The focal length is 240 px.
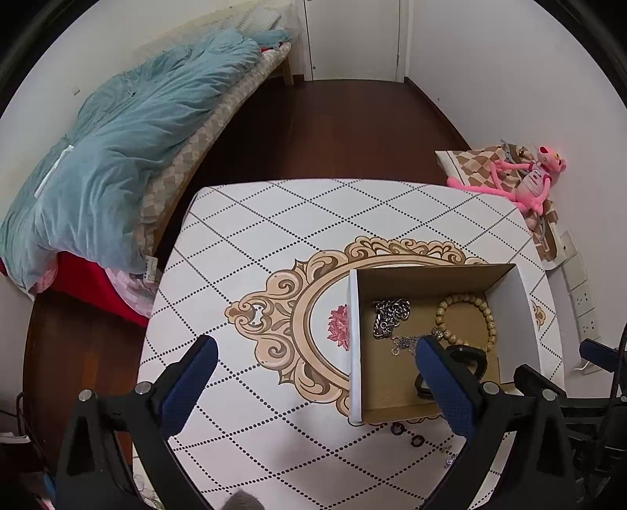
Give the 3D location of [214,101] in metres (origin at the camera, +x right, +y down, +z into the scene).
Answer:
(-0.298, -0.487, 0.544)

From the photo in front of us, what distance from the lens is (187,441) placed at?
181 millimetres

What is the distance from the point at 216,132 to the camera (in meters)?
0.572

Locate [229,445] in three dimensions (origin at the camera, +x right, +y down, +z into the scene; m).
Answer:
(-0.087, 0.181, 0.182)

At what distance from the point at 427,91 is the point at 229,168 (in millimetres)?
1549

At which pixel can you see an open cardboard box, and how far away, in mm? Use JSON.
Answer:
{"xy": [355, 334], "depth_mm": 166}

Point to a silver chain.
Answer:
(388,314)

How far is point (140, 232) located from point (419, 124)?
1563 mm

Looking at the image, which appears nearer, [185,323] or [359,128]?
[185,323]

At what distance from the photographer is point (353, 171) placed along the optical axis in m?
1.005

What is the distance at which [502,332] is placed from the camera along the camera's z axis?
0.647 ft

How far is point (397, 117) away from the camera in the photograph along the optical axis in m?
1.276

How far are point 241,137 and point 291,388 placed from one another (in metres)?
1.422

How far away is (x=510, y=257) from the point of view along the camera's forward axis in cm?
26.0

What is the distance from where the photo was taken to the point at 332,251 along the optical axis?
286 mm

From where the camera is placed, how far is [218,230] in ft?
1.039

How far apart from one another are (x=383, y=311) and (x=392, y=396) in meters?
0.088

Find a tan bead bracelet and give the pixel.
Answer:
(486, 314)

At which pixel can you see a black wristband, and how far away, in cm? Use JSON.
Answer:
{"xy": [466, 357], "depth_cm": 18.7}

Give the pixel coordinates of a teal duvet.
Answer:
(118, 149)

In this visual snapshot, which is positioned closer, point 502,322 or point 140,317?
point 502,322

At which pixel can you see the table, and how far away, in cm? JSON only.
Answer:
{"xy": [274, 235], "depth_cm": 30.4}
